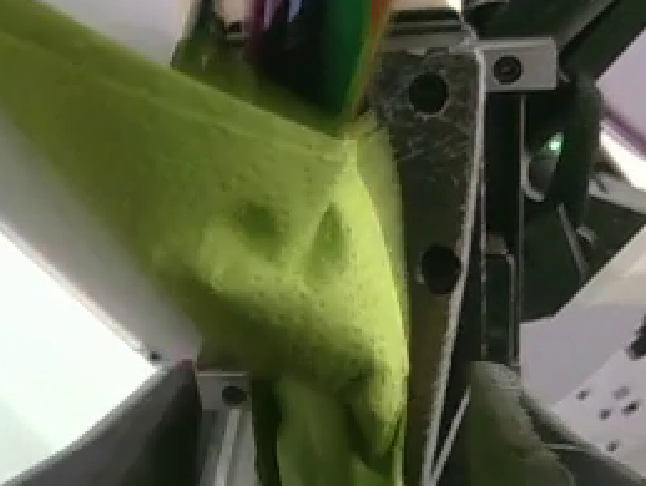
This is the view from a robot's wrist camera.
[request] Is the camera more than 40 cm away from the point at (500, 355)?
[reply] No.
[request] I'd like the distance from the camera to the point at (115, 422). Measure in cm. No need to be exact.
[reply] Approximately 11 cm.
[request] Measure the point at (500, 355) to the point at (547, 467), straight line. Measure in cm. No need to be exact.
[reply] Approximately 12 cm.
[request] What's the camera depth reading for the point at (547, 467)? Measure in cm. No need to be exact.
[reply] Approximately 10 cm.
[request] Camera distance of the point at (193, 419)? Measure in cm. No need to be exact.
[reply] Approximately 14 cm.
